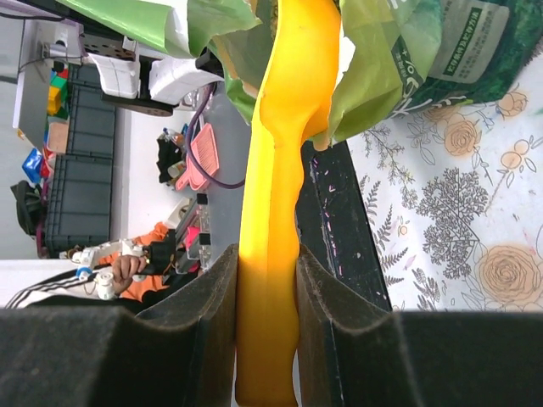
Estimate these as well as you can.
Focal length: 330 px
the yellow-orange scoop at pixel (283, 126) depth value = 13.9 centimeters
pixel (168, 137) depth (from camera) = 242.8 centimeters
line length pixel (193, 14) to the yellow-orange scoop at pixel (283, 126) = 5.7 centimeters
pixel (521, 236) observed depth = 21.6 centimeters
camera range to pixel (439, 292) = 26.5 centimeters
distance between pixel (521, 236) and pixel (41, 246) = 240.1 centimeters
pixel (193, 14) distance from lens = 13.2 centimeters
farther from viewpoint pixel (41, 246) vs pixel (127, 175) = pixel (127, 175)
